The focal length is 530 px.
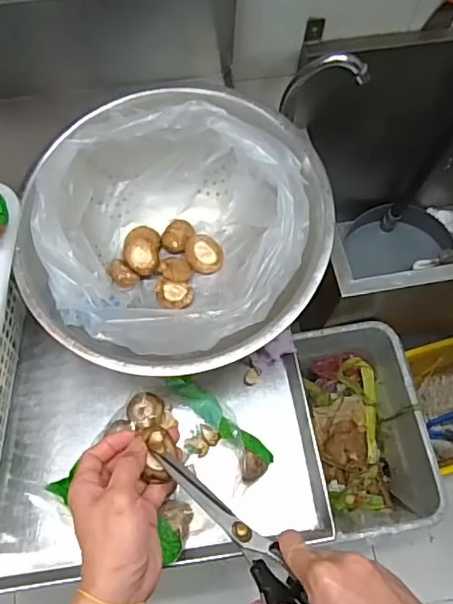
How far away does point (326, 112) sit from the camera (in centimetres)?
117.6

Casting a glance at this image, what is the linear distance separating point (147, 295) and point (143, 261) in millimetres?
48

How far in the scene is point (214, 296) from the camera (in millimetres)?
662

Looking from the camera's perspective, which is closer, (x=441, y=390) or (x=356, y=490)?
(x=356, y=490)

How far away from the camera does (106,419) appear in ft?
1.988

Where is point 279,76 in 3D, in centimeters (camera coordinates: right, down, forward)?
(9.1, -39.4, 96.9)

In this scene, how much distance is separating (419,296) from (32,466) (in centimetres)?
112.0

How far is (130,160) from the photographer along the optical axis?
67.0 centimetres

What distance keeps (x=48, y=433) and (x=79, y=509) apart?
220mm

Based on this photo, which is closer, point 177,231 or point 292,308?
point 292,308

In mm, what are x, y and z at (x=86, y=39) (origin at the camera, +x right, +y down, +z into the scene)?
(-217, -400, 832)

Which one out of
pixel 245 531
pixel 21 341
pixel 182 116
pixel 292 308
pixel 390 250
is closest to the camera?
pixel 245 531

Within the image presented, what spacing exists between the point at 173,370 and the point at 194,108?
0.278 metres

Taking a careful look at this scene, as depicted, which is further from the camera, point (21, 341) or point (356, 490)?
point (356, 490)

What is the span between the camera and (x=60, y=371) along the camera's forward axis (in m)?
0.645

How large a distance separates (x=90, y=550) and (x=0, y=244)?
1.015 ft

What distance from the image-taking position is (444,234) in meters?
1.290

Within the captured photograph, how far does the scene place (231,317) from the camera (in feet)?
1.618

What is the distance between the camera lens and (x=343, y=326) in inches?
43.15

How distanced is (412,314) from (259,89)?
0.753m

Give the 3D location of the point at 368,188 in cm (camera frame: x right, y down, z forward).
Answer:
(32.1, -25.4, 125.0)

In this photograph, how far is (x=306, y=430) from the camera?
607mm

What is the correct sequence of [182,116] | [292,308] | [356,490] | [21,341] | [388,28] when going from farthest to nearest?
[356,490] > [388,28] > [21,341] > [182,116] > [292,308]
